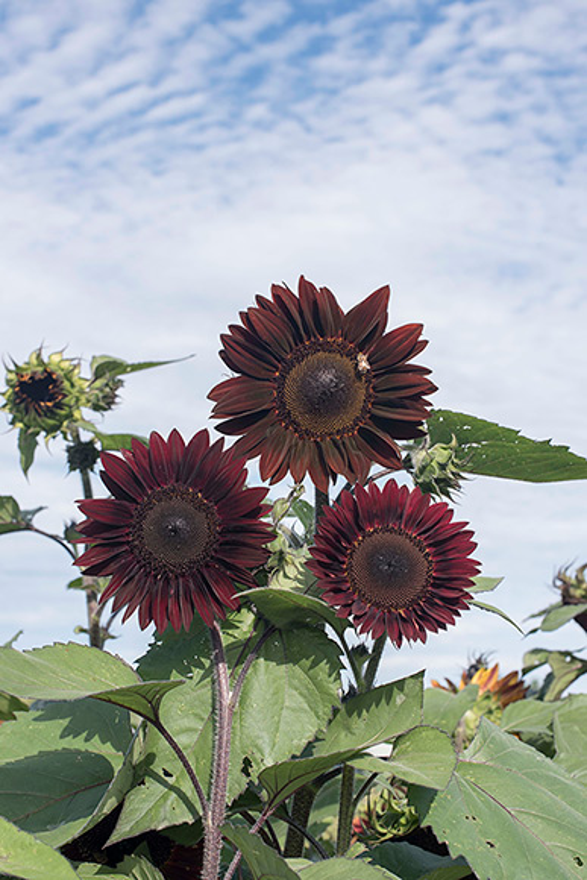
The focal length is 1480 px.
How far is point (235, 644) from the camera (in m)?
1.010
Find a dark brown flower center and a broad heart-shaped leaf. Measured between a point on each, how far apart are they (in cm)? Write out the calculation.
Dark brown flower center: pixel (323, 390), depth ~ 97.9 cm
Broad heart-shaped leaf: pixel (257, 719), depth ~ 97.6 cm
Gap in the image plane ~ 22.2 cm
Depth gap = 97.9 - 97.6 = 0.3 cm
Total distance = sqrt(gap in the image plane**2 + depth gap**2) = sqrt(22.2**2 + 0.3**2) = 22.2 cm
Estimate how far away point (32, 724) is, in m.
1.077
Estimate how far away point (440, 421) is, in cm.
104.3
